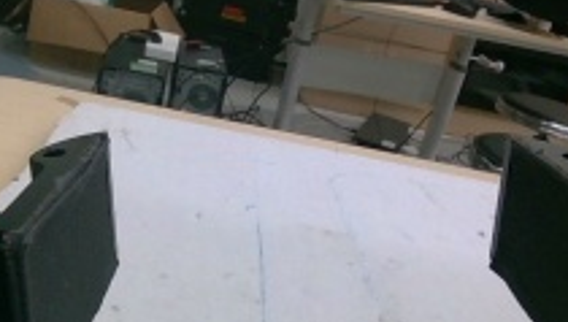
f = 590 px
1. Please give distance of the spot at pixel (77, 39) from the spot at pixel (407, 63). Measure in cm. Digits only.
149.4
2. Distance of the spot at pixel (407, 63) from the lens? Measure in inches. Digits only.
109.4
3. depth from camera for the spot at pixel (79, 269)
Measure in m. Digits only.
0.088
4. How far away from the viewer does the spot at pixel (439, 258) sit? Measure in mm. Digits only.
336
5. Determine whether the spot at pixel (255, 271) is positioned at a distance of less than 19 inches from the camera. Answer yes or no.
yes
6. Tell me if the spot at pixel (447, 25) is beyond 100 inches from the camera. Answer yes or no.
no
